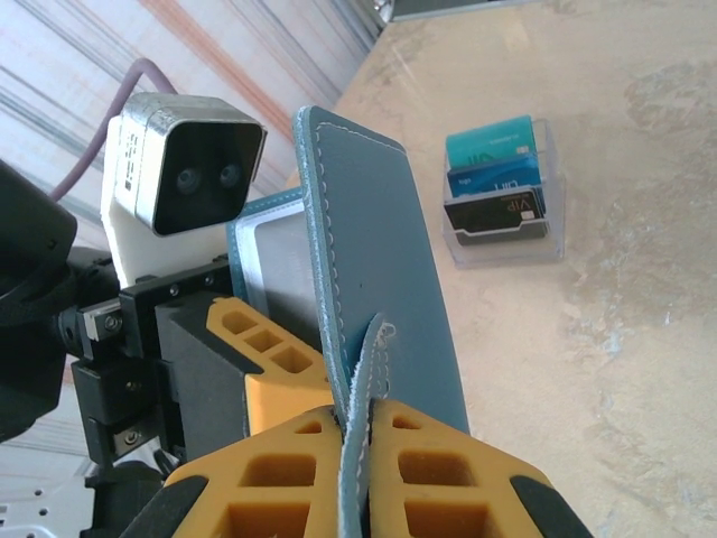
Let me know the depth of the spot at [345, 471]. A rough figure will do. 63 mm
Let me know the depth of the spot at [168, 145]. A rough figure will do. 134 mm
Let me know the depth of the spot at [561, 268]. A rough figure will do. 400 mm
